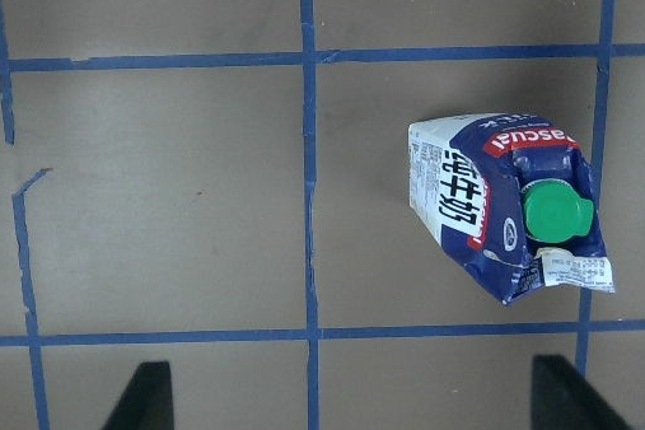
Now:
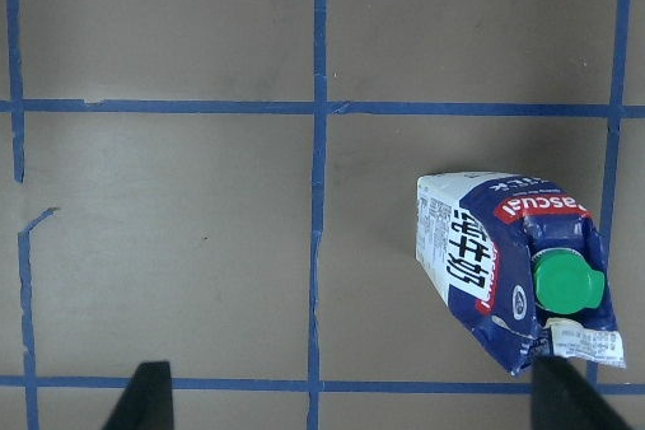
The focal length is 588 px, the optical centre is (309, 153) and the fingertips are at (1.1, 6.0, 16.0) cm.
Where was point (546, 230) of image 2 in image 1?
[535, 163]
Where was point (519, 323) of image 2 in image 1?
[510, 254]
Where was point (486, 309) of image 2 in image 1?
[478, 245]
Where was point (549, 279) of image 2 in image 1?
[538, 210]
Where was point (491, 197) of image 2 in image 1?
[481, 135]
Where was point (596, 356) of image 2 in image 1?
[585, 282]
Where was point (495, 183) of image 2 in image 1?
[484, 121]
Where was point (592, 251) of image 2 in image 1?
[581, 180]
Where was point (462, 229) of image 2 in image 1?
[453, 169]
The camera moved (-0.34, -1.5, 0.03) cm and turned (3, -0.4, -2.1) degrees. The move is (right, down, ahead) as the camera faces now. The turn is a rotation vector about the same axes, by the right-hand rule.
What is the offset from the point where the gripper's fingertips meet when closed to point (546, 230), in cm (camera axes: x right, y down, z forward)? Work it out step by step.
In image 1: (535, 163)
Lens distortion: small
Without the rotation = (535, 163) rotated by (-3, 0.4, 2.1) degrees = (539, 202)
Shift in y = 202 - 230 = -28 px
Pixels from centre = 202 - 153 = 49 px
Depth = (focal length × move down - pixels from centre × move ahead) / shift = (588 × (-1.5) - 49 × 0.03) / (-28) = (-882 - 1.47) / (-28) = -883.47 / (-28) = 31.6 cm
Right of the camera = (x - centre x) × depth / focal length = (546 - 309) × 31.6 / 588 = 12.7 cm
Down from the camera = (y - centre y) × depth / focal length = (230 - 153) × 31.6 / 588 = 4.1 cm
From the fingertips = (right, down, depth) - fingertips = (12.7, 4.1, 31.6) - (1.1, 6.0, 16.0) = (11.6, -1.9, 15.6) cm
Between the fingers? no
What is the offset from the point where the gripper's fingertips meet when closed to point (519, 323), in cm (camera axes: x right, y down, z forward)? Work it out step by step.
In image 1: (510, 254)
Lens distortion: small
Without the rotation = (510, 254) rotated by (-3, 0.4, 2.1) degrees = (512, 294)
Shift in y = 294 - 323 = -29 px
Pixels from centre = 294 - 153 = 141 px
Depth = (focal length × move down - pixels from centre × move ahead) / shift = (588 × (-1.5) - 141 × 0.03) / (-29) = (-882 - 4.23) / (-29) = -886.23 / (-29) = 30.6 cm
Right of the camera = (x - centre x) × depth / focal length = (519 - 309) × 30.6 / 588 = 10.9 cm
Down from the camera = (y - centre y) × depth / focal length = (323 - 153) × 30.6 / 588 = 8.8 cm
From the fingertips = (right, down, depth) - fingertips = (10.9, 8.8, 30.6) - (1.1, 6.0, 16.0) = (9.8, 2.8, 14.6) cm
Between the fingers? no
